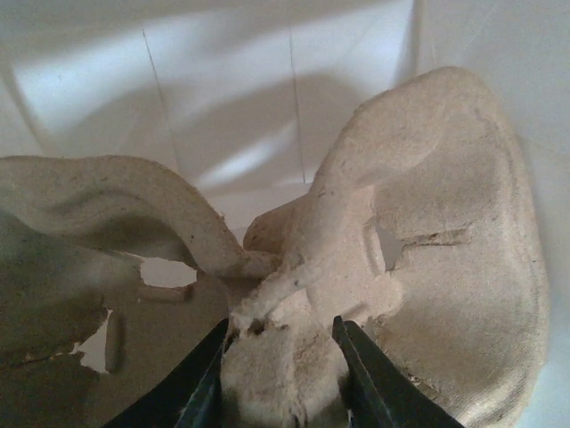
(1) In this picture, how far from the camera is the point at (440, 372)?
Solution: 15.1 cm
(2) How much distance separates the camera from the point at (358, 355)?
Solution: 6.9 cm
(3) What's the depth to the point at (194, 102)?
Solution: 26.3 cm
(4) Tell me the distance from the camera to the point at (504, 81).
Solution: 26.0 cm
